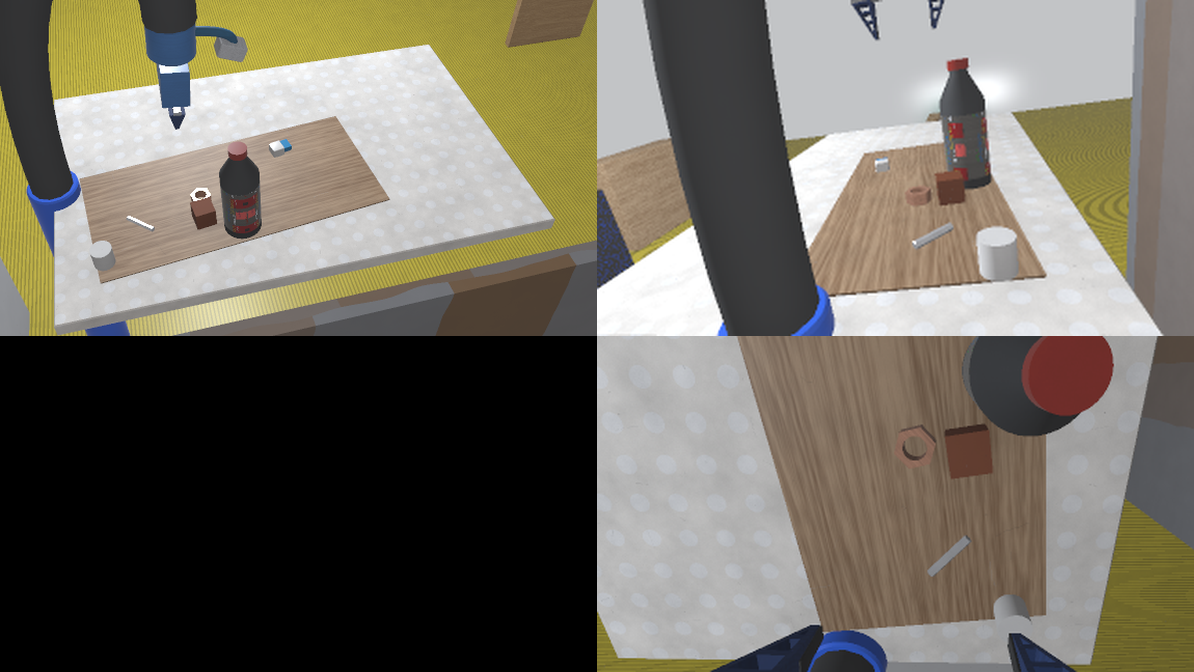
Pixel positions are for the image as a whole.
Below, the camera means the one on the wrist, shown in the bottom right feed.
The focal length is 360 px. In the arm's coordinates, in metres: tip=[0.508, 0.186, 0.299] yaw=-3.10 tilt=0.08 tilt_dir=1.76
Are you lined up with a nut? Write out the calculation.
Nut: pixel (909, 457)
Going straight down, the gripper lands at: (934, 469)
Offset right in the picture ≈ -0.022 m
Offset up in the picture ≈ 0.013 m
Picture right, in the arm's axes = (cos(yaw), sin(yaw)) = (cos(-3.10), sin(-3.10)) = (-0.999, -0.042)
Picture up, in the arm's axes = (-sin(yaw), cos(yaw)) = (0.042, -0.999)
Move = offset right × picture right + offset up × picture up = -0.022 × (-0.999, -0.042) + 0.013 × (0.042, -0.999) = (0.023, -0.012) m
New position = tip + move = (0.508, 0.186) + (0.023, -0.012) = (0.531, 0.174) m
Distance to move = √(0.023² + (-0.012)²) = 0.026 m
Lined up (within 0.02 m)? 0.026 ≥ 0.02, so no
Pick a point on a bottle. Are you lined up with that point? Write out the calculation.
Bottle: pixel (1046, 373)
Going straight down, the gripper lands at: (934, 469)
Offset right in the picture ≈ 0.045 m
Offset up in the picture ≈ 0.085 m
Picture right, in the arm's axes = (cos(yaw), sin(yaw)) = (cos(-3.10), sin(-3.10)) = (-0.999, -0.042)
Picture up, in the arm's axes = (-sin(yaw), cos(yaw)) = (0.042, -0.999)
Move = offset right × picture right + offset up × picture up = 0.045 × (-0.999, -0.042) + 0.085 × (0.042, -0.999) = (-0.041, -0.087) m
New position = tip + move = (0.508, 0.186) + (-0.041, -0.087) = (0.467, 0.099) m
Distance to move = √((-0.041)² + (-0.087)²) = 0.096 m
Lined up (within 0.02 m)? 0.096 ≥ 0.02, so no
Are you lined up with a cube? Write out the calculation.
Cube: pixel (969, 451)
Going straight down, the gripper lands at: (934, 469)
Offset right in the picture ≈ 0.028 m
Offset up in the picture ≈ 0.025 m
Picture right, in the arm's axes = (cos(yaw), sin(yaw)) = (cos(-3.10), sin(-3.10)) = (-0.999, -0.042)
Picture up, in the arm's axes = (-sin(yaw), cos(yaw)) = (0.042, -0.999)
Move = offset right × picture right + offset up × picture up = 0.028 × (-0.999, -0.042) + 0.025 × (0.042, -0.999) = (-0.027, -0.026) m
New position = tip + move = (0.508, 0.186) + (-0.027, -0.026) = (0.481, 0.160) m
Distance to move = √((-0.027)² + (-0.026)²) = 0.037 m
Lined up (within 0.02 m)? 0.037 ≥ 0.02, so no
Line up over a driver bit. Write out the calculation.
Driver bit: pixel (948, 556)
Going straight down, the gripper lands at: (934, 469)
Offset right in the picture ≈ 0.014 m
Offset up in the picture ≈ -0.086 m
Picture right, in the arm's axes = (cos(yaw), sin(yaw)) = (cos(-3.10), sin(-3.10)) = (-0.999, -0.042)
Picture up, in the arm's axes = (-sin(yaw), cos(yaw)) = (0.042, -0.999)
Move = offset right × picture right + offset up × picture up = 0.014 × (-0.999, -0.042) + (-0.086) × (0.042, -0.999) = (-0.018, 0.085) m
New position = tip + move = (0.508, 0.186) + (-0.018, 0.085) = (0.490, 0.271) m
Distance to move = √((-0.018)² + 0.085²) = 0.087 m
Lined up before the move (within 0.02 m)? 0.087 ≥ 0.02, so no
